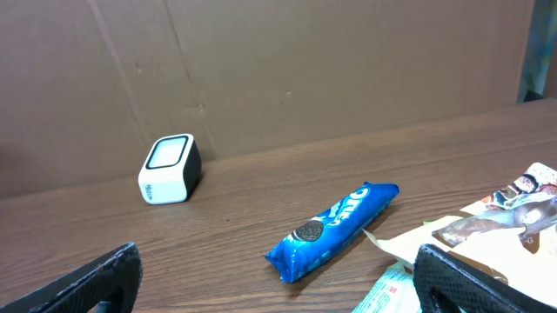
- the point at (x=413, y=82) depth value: 57.9 cm.
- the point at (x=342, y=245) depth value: 32.2 cm.
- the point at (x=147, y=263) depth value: 38.2 cm.
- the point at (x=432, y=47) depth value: 55.1 cm.
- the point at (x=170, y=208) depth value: 50.3 cm.
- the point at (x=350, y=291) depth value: 28.2 cm.
